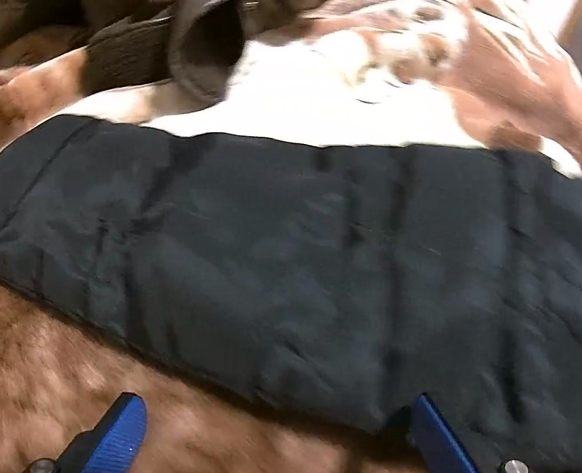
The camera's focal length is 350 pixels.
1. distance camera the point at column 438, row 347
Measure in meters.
0.11 meters
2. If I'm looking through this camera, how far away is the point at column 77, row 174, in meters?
0.14 meters
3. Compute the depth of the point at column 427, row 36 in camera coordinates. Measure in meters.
0.36 meters
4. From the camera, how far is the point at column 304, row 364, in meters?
0.11 meters
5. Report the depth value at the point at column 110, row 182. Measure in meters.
0.14 meters
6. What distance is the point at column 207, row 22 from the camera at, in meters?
0.25 meters
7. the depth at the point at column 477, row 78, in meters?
0.40 meters
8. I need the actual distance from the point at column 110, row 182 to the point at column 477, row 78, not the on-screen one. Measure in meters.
0.47 meters
